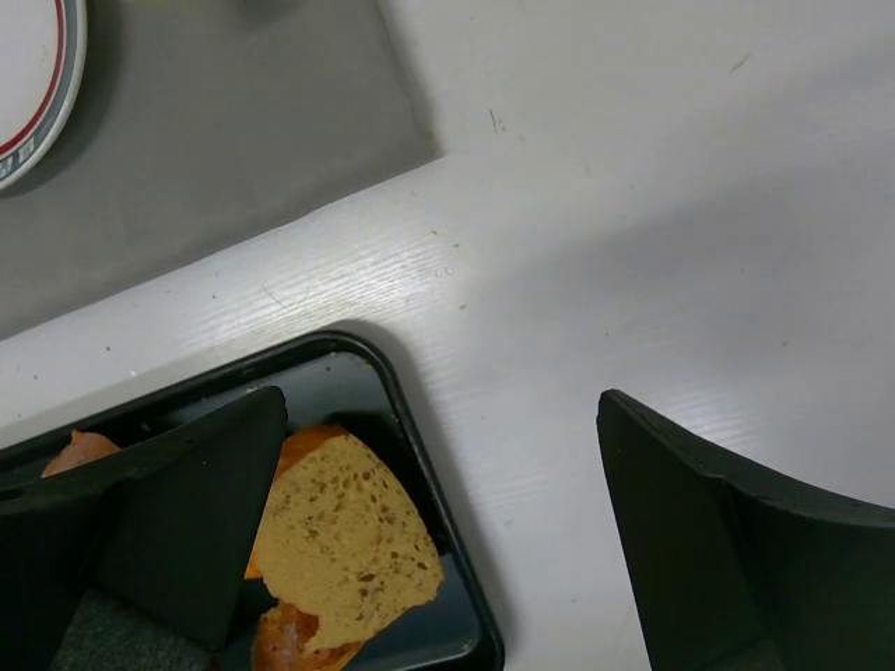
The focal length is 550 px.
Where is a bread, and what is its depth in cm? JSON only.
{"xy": [346, 552], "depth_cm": 28.9}
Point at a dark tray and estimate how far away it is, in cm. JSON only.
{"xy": [333, 378], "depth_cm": 31.9}
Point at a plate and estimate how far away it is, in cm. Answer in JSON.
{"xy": [42, 31], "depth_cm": 29.3}
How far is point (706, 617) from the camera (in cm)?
8.4
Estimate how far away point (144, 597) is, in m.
0.08
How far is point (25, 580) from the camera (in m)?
0.06
